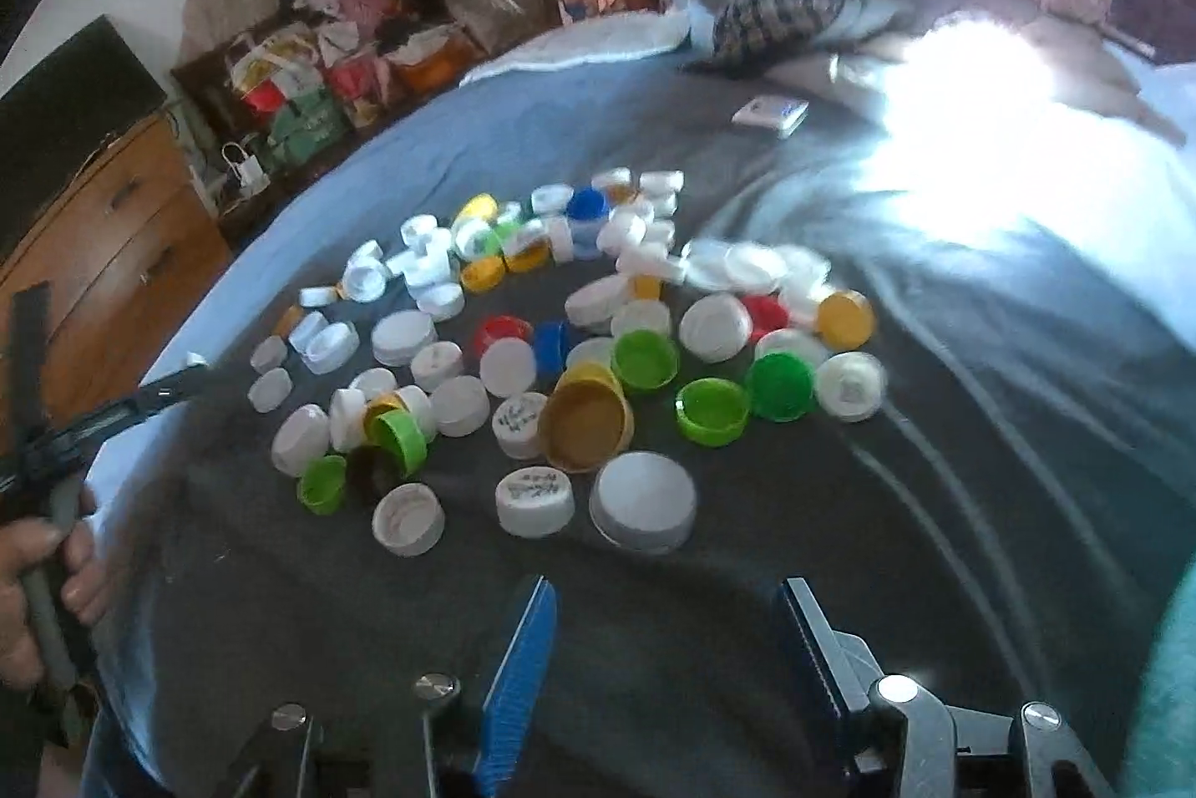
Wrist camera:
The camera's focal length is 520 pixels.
Prompt: Would you say the brown-yellow cap at <585, 425> is wider than 0.082 m? Return JSON.
Response: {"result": false}

Prompt: Looking through the camera, how would the big white cap at <643, 501> have to move, left/right, up/down and forward/back, to end up at the brown-yellow cap at <585, 425>? Answer in metres. Count left and down and forward as positive. Return JSON.
Response: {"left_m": 0.024, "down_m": -0.029, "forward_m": 0.017}

Prompt: Is the big white cap at <643, 501> under 0.051 m across? Return JSON.
Response: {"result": true}

